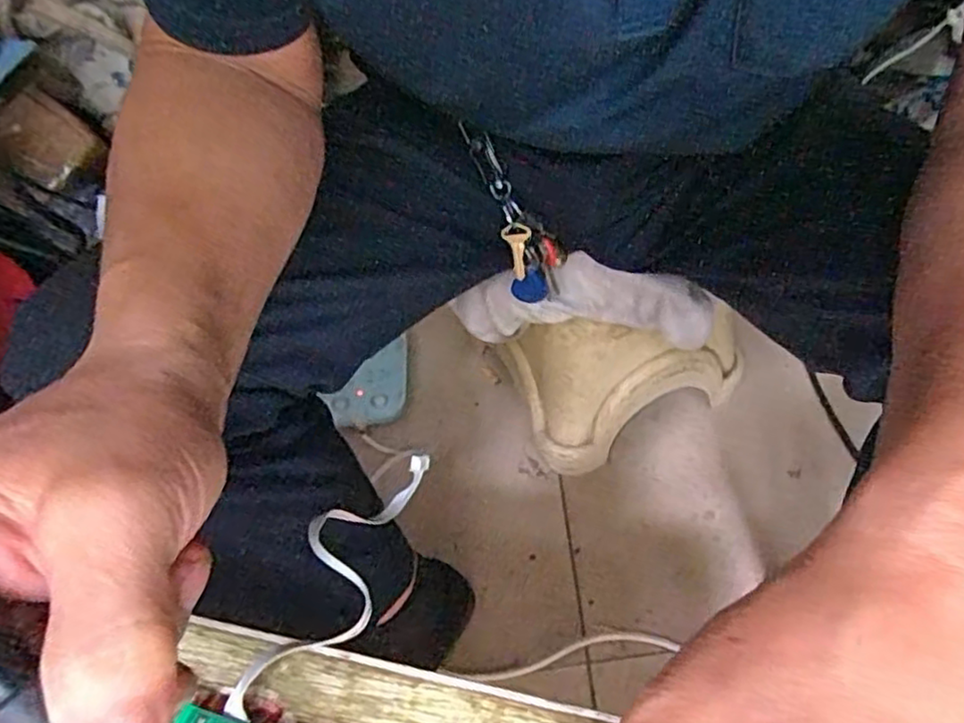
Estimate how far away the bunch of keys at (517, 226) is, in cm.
52.9
